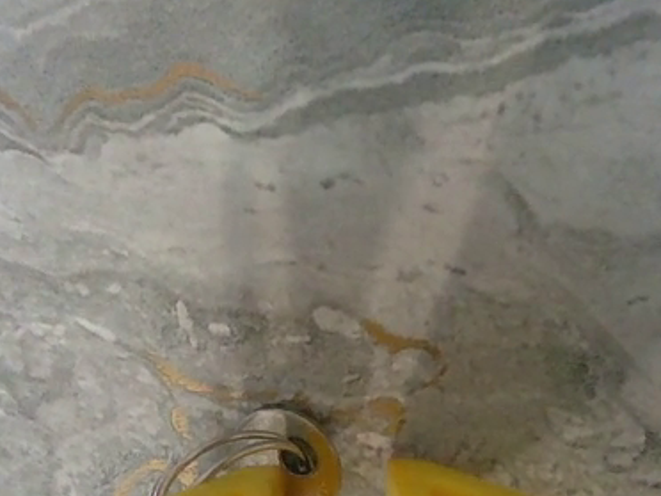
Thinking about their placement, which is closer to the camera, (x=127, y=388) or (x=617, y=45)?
(x=617, y=45)

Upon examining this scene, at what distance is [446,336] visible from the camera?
0.290 feet

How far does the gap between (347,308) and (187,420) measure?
3.1 cm

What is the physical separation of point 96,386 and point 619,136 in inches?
3.12

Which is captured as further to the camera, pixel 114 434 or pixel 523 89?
pixel 114 434

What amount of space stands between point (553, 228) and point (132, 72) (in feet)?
0.179

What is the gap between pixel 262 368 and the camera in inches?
3.78

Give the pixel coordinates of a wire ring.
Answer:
[214,456]

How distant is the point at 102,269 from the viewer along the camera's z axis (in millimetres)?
96

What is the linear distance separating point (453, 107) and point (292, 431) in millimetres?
49

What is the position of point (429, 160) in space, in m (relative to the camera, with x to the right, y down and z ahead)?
(0.012, -0.010, 0.081)

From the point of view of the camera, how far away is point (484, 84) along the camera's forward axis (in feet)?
0.253

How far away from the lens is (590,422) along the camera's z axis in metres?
0.088

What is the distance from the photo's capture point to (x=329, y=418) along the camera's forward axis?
0.096 m

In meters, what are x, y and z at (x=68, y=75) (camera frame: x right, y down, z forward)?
(-0.033, -0.022, 0.088)

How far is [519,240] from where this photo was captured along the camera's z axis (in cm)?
8.2

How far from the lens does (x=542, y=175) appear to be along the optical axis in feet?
0.260
